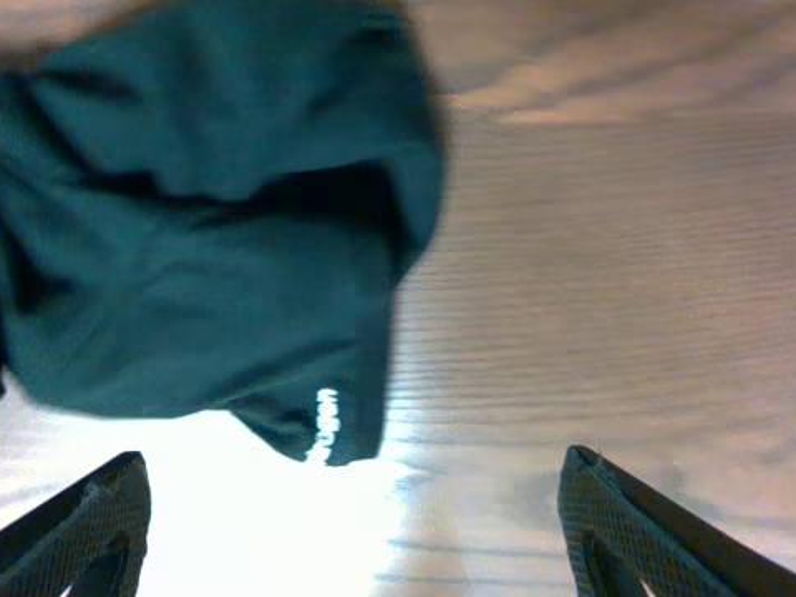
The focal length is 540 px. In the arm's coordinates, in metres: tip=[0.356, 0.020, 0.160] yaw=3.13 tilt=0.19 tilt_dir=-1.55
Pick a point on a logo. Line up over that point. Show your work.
Logo: pixel (319, 450)
Going straight down, the gripper lands at: (353, 292)
Error right in the picture ≈ -0.017 m
Error up in the picture ≈ -0.087 m
Picture right, in the arm's axes = (cos(yaw), sin(yaw)) = (cos(3.13), sin(3.13)) = (-1.000, 0.012)
Picture up, in the arm's axes = (-sin(yaw), cos(yaw)) = (-0.012, -1.000)
Move = error right · picture right + error up · picture up = -0.017 · (-1.000, 0.012) + (-0.087) · (-0.012, -1.000) = (0.018, 0.087) m
Goal = tip + move = (0.356, 0.020) + (0.018, 0.087) = (0.374, 0.107) m
Length of the move = √(0.018² + 0.087²) = 0.089 m
Lined up already (within 0.02 m)? 0.089 ≥ 0.02, so no
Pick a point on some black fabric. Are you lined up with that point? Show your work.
Black fabric: pixel (161, 201)
Going straight down, the gripper lands at: (353, 292)
Error right in the picture ≈ -0.088 m
Error up in the picture ≈ 0.040 m
Picture right, in the arm's axes = (cos(yaw), sin(yaw)) = (cos(3.13), sin(3.13)) = (-1.000, 0.012)
Picture up, in the arm's axes = (-sin(yaw), cos(yaw)) = (-0.012, -1.000)
Move = error right · picture right + error up · picture up = -0.088 · (-1.000, 0.012) + 0.040 · (-0.012, -1.000) = (0.088, -0.041) m
Goal = tip + move = (0.356, 0.020) + (0.088, -0.041) = (0.444, -0.021) m
Length of the move = √(0.088² + (-0.041)²) = 0.097 m
Lined up (within 0.02 m)? 0.097 ≥ 0.02, so no
